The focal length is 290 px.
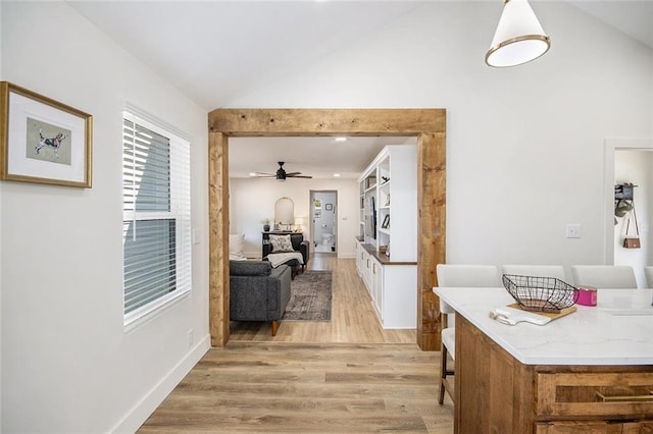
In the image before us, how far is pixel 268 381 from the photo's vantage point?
93.9 inches

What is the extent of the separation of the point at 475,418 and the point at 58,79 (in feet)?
8.40

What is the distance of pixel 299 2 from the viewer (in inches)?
78.6

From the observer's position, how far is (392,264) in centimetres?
346

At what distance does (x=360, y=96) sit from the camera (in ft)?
9.49

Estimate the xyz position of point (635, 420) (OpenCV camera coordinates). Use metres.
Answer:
(1.11, 0.73, 1.03)

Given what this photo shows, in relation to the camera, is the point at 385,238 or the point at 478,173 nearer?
the point at 478,173

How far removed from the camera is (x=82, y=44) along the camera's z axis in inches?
57.9

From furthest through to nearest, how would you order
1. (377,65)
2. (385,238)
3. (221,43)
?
(385,238), (377,65), (221,43)

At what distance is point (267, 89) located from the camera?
290 cm

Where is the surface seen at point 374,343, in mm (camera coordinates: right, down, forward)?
(514, 1347, 3057)

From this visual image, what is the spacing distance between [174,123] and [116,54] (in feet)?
2.16

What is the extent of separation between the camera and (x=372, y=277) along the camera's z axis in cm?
441

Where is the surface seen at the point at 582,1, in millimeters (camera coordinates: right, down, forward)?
(2433, -2055, 2744)

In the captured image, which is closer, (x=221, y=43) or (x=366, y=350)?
(x=221, y=43)

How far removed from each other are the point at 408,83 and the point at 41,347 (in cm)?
325

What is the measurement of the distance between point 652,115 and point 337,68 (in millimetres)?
3218

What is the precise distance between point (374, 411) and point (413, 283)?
5.48 ft

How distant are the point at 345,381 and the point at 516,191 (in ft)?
8.12

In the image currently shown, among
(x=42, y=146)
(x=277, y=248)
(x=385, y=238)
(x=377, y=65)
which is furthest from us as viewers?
(x=277, y=248)

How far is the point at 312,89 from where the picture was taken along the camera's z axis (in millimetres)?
2898

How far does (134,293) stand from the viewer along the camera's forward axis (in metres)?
1.90

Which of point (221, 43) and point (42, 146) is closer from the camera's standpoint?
point (42, 146)
